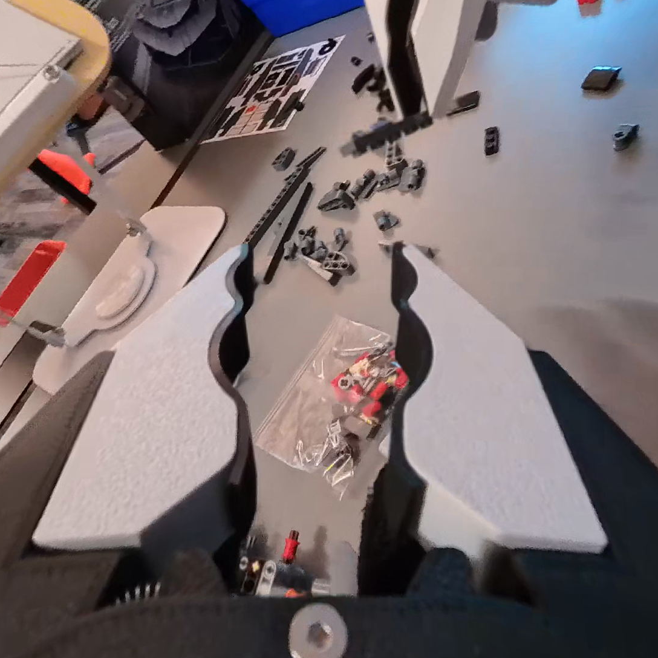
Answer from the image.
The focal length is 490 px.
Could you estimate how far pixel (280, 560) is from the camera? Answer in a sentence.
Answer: I'd say 23.7 cm.
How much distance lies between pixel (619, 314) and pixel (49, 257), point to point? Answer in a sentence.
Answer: It's about 244.8 cm.
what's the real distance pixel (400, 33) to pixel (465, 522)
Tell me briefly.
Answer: Approximately 16.4 cm.
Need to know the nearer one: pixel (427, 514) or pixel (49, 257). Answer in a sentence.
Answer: Pretty sure it's pixel (427, 514).
